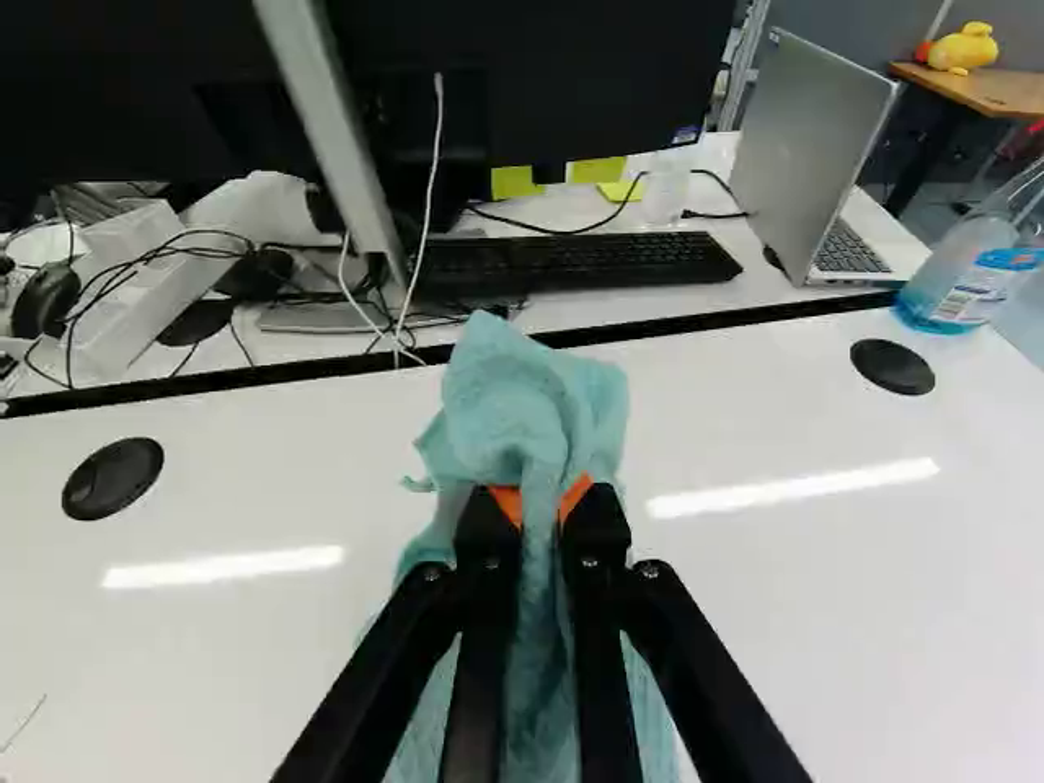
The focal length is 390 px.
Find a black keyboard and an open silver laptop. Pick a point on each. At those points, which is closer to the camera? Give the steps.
Black keyboard: pixel (571, 263), depth ≈ 51.6 cm
Open silver laptop: pixel (822, 163), depth ≈ 45.9 cm
Comparison: 45.9 < 51.6
Answer: open silver laptop
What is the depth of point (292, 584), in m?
0.304
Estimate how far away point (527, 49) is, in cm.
37.4
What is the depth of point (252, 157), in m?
0.424
